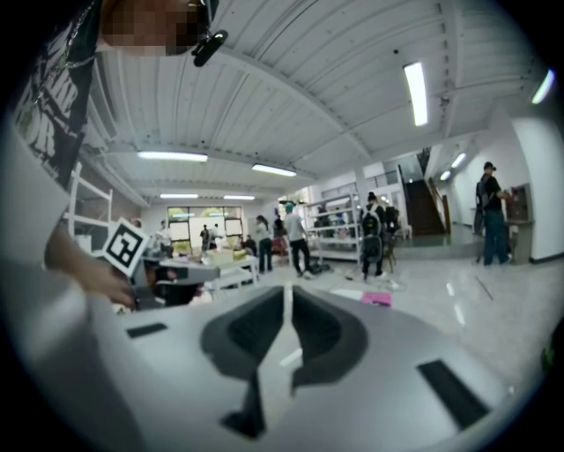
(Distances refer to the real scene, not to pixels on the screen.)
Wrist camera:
**Determine the distance from the spot at pixel [181, 251] to the spot at pixel [329, 141].**
The direct distance between the spot at pixel [181, 251] and the spot at pixel [329, 141] works out to 6.52 metres.

**Determine the distance from the spot at pixel [291, 156] to the spot at pixel [284, 177].**
The direct distance between the spot at pixel [291, 156] and the spot at pixel [284, 177] works out to 1.43 metres.

**Determine the distance from the spot at pixel [205, 175] to the spot at pixel [222, 279].**
The direct distance between the spot at pixel [205, 175] and the spot at pixel [222, 279] works out to 3.28 metres.

**What distance separates the spot at pixel [181, 251] from the camera?**
Along the camera's viewing axis, the spot at pixel [181, 251] is 4.72 metres out.

**By what amount is the spot at pixel [329, 141] deeper than the spot at pixel [222, 279]?**
Along the depth axis, the spot at pixel [329, 141] lies beyond the spot at pixel [222, 279] by 1.04 metres.

**distance from camera to the spot at pixel [219, 142]?**
Measured from the camera, the spot at pixel [219, 142] is 2.23 metres away.

**The spot at pixel [205, 175] is how far from the camera?**
The photo places the spot at pixel [205, 175] at a depth of 3.46 metres.

